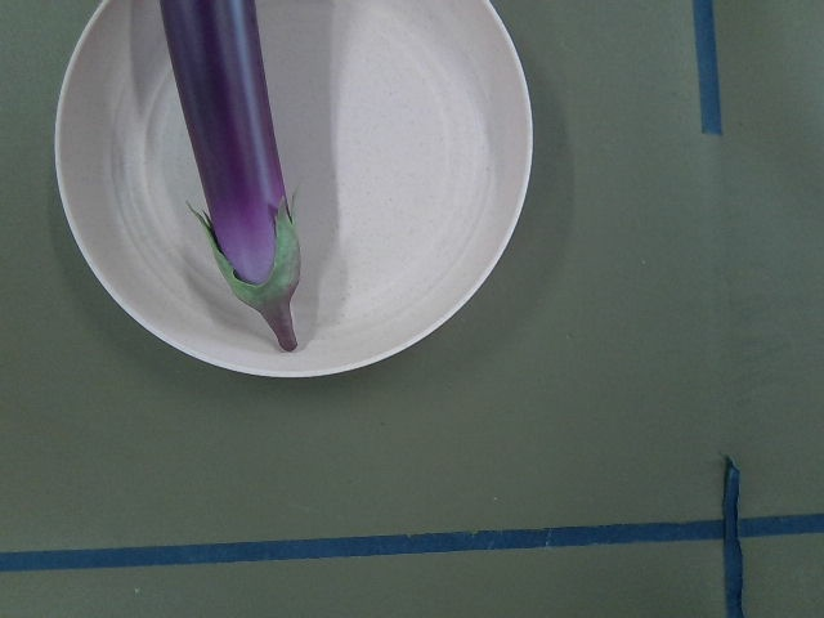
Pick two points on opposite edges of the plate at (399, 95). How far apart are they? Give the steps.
True size ≈ 22.2 cm
Opposite edges: (59, 188), (525, 188)
Size in pixels = 525 - 59 = 466 px
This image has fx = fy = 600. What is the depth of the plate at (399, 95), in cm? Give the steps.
Depth = focal length × true size / size in pixels = 600 × 22.2 / 466 = 28.6 cm
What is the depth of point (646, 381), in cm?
31.0
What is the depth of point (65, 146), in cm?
28.7
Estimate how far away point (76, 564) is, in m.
0.31
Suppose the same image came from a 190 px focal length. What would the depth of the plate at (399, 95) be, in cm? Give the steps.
Depth = focal length × true size / size in pixels = 190 × 22.2 / 466 = 9.1 cm
